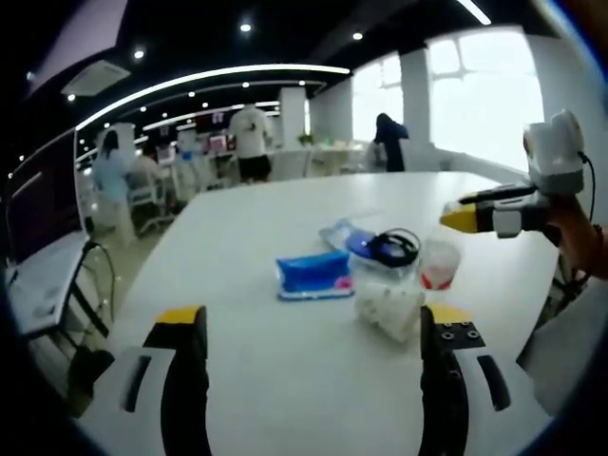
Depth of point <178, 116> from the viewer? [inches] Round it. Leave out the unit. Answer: 174
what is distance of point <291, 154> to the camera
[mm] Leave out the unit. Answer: 1685
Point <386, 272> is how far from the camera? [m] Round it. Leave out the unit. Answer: 0.35
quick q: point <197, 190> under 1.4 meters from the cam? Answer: No.
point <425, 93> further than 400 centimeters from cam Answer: No.
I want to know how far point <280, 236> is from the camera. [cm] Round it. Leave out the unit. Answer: 51
